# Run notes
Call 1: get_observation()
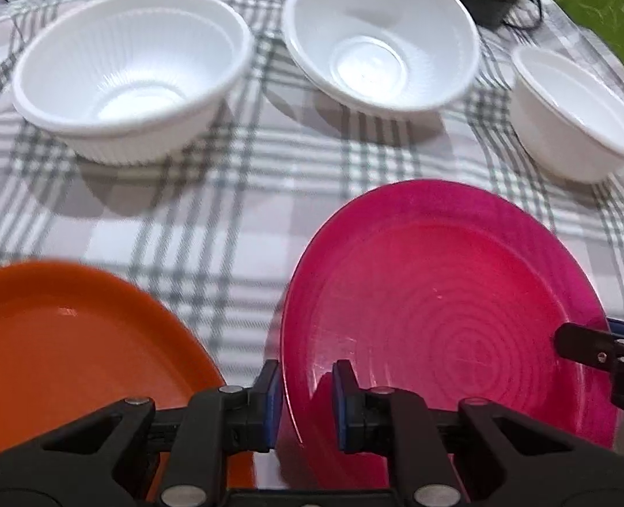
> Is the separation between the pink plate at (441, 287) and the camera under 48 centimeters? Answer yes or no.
yes
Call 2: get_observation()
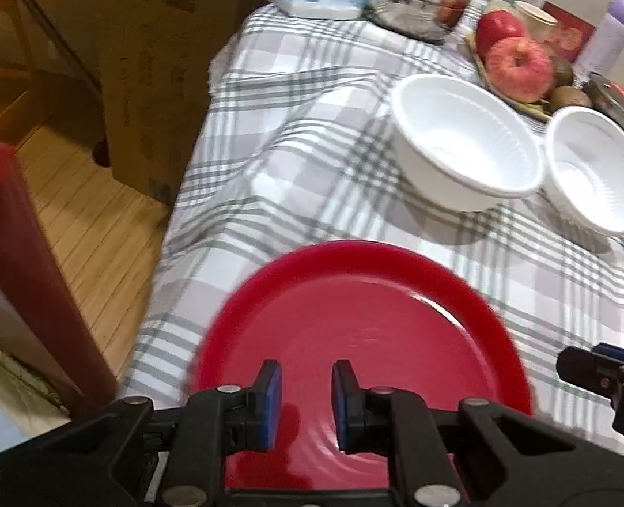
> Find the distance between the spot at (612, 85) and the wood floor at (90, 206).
110 centimeters
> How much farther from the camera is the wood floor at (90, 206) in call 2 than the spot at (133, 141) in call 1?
78 centimeters
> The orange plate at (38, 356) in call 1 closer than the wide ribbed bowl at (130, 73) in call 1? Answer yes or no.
yes
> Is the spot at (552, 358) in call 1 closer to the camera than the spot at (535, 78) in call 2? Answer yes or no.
yes
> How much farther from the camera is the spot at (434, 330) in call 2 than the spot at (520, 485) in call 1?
20 centimeters
